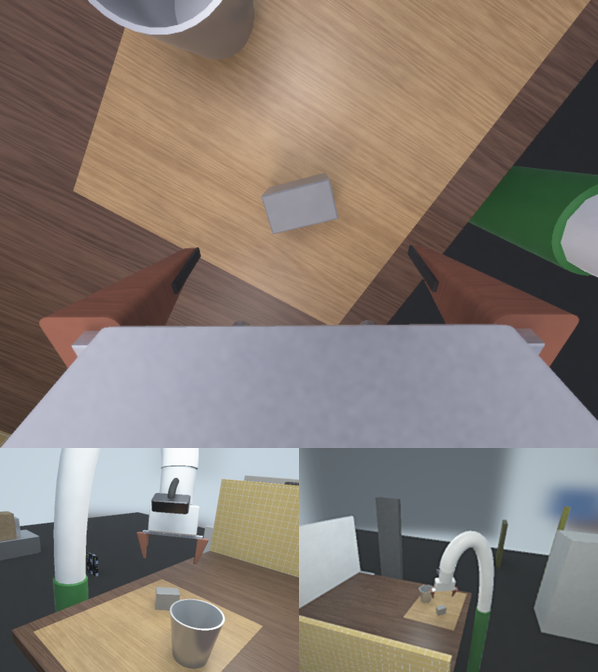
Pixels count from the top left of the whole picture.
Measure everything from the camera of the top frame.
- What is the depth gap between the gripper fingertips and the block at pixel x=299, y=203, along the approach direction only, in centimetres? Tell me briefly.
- To be level with the block at pixel x=299, y=203, the gripper must still advance 7.3 centimetres.
